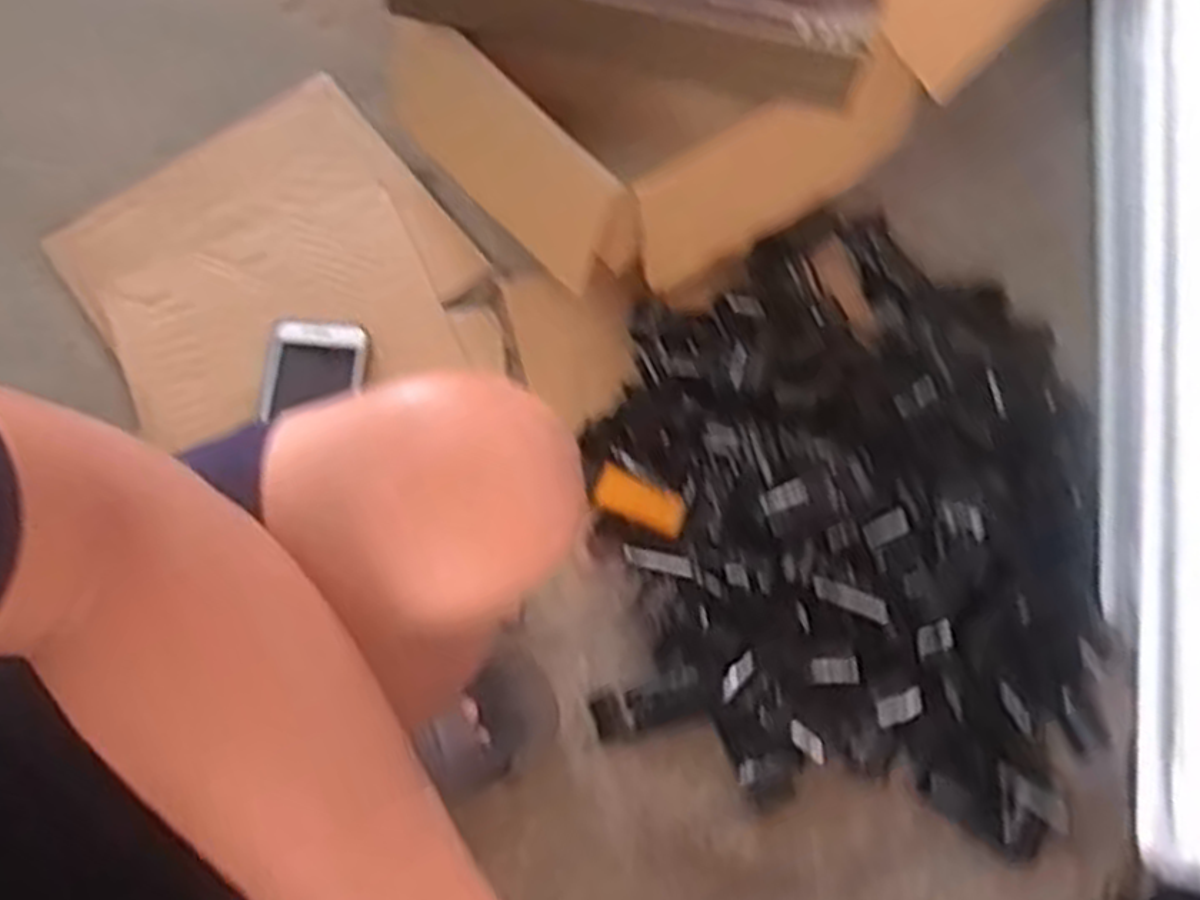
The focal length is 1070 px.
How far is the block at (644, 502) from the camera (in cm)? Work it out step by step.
Edge pixels: (591, 482), (685, 524)
Real span ≈ 7.9 cm
Apparent span = sqrt((685 - 591)^2 + (524 - 482)^2) = 103 px
Depth = focal length * real span / apparent span = 1070 * 7.9 / 103 = 82.1 cm
